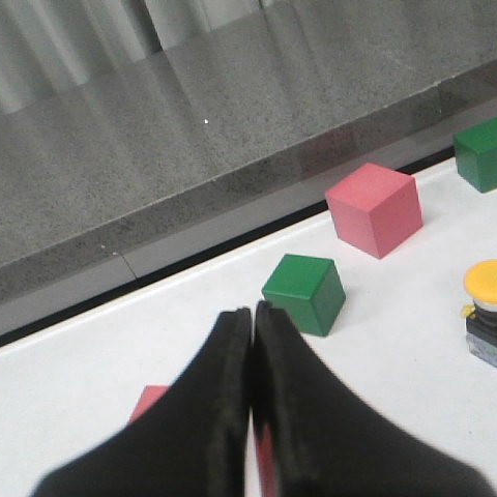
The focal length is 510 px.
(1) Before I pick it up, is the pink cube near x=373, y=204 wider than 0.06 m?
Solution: Yes.
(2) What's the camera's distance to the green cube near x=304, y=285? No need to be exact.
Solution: I'd say 0.42 m.
